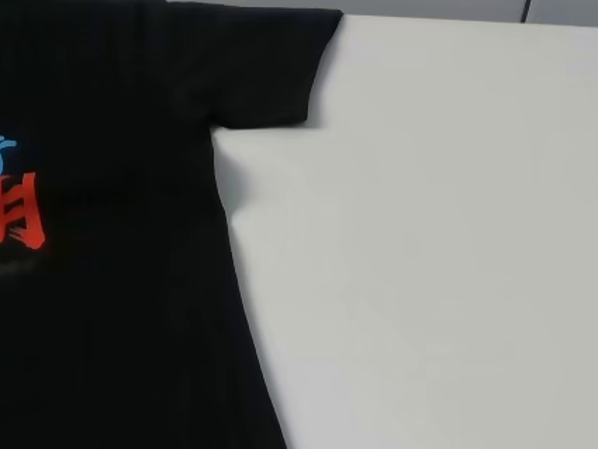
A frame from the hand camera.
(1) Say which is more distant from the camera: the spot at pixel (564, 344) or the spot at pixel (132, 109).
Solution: spot at pixel (132, 109)
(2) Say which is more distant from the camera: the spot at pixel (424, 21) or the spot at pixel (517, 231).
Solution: spot at pixel (424, 21)
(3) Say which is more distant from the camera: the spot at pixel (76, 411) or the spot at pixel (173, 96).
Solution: spot at pixel (173, 96)
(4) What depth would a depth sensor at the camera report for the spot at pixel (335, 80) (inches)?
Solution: 23.9
